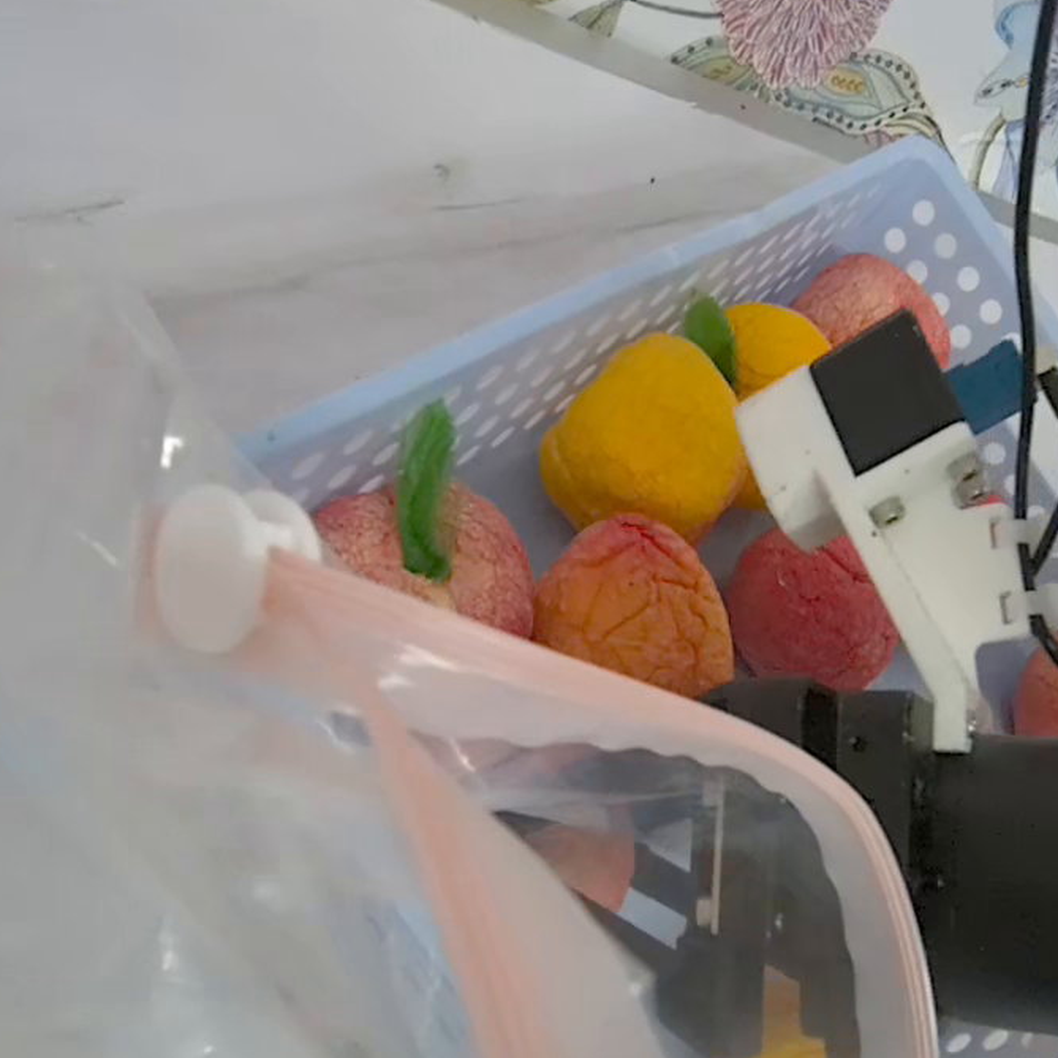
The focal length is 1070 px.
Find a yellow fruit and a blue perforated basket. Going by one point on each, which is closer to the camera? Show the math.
Yellow fruit: at (639, 449), depth ≈ 30.8 cm
Blue perforated basket: at (892, 206), depth ≈ 40.2 cm
Compare the depths: 30.8 < 40.2
Answer: yellow fruit
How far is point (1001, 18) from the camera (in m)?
0.531
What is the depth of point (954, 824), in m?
0.195
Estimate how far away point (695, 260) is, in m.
0.311
